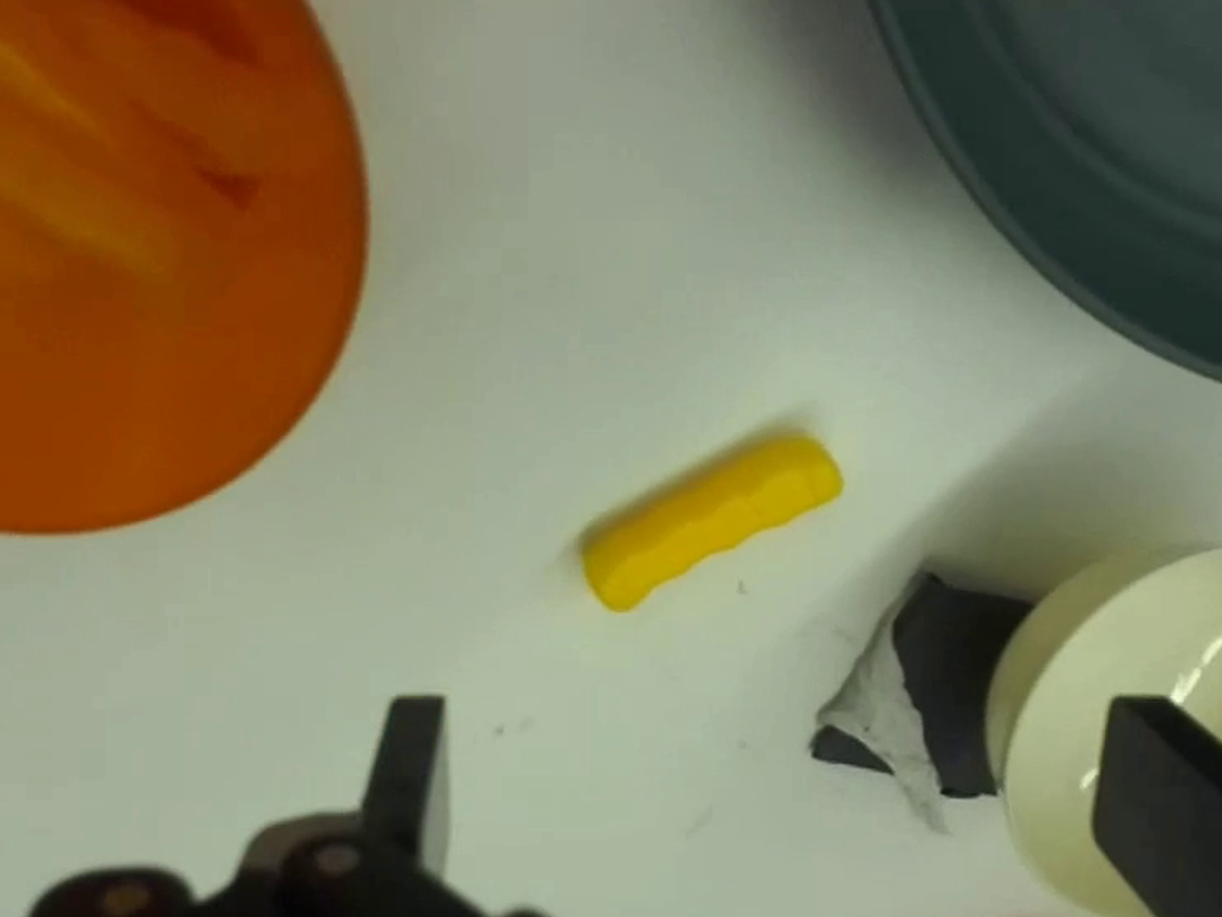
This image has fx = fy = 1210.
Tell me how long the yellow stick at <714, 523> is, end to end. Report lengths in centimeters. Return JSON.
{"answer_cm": 5.3}
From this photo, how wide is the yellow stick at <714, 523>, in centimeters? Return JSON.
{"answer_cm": 1.6}
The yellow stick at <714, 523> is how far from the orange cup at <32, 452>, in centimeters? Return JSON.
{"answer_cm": 13.3}
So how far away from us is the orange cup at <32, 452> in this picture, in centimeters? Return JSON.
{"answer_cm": 15.2}
